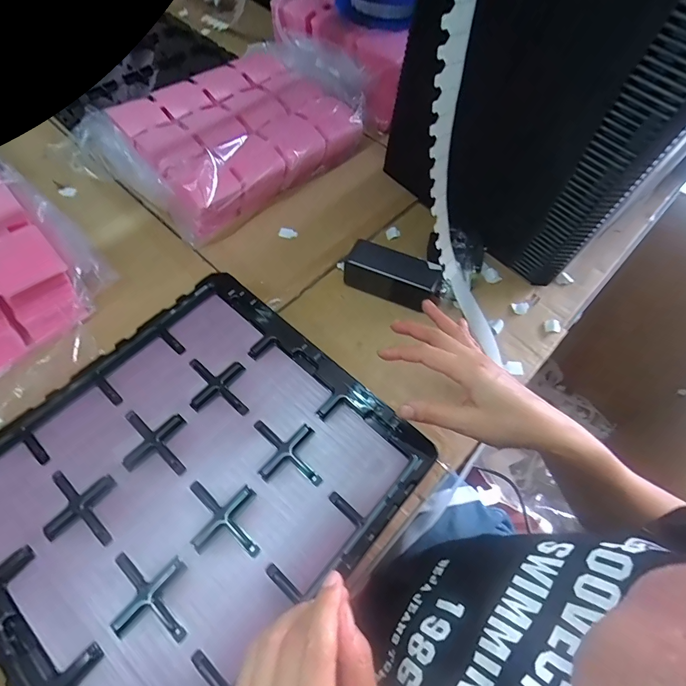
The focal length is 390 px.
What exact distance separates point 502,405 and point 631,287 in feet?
2.520

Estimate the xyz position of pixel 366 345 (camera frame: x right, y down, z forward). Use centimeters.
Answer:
(3.2, 0.4, 52.7)

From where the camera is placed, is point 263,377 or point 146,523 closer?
point 146,523

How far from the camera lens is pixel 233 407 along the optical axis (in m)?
0.407

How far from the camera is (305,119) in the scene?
2.082 feet

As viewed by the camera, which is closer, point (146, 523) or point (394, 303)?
point (146, 523)

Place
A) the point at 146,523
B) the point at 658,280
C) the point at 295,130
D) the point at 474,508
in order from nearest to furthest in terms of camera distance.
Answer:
the point at 146,523
the point at 474,508
the point at 295,130
the point at 658,280

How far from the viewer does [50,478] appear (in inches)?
14.25

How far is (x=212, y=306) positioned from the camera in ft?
1.503

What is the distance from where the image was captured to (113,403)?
399 millimetres

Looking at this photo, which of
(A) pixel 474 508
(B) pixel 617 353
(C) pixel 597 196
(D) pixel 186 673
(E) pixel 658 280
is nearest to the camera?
(D) pixel 186 673

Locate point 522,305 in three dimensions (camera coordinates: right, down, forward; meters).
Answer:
(0.253, -0.052, 0.554)

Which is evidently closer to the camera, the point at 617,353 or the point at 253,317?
the point at 253,317

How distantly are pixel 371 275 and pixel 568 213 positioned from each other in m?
0.243

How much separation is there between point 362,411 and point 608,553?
226mm

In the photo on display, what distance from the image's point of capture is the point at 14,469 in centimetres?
36.4

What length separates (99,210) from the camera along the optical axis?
2.001 feet

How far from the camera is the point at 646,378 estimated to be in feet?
3.428

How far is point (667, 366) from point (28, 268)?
131.9cm

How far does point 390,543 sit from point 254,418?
0.201m

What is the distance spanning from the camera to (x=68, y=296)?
49.0 cm

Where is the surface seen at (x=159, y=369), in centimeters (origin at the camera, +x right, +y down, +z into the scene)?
(-20.2, 2.9, 42.2)

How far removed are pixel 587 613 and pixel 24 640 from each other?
41.5 cm
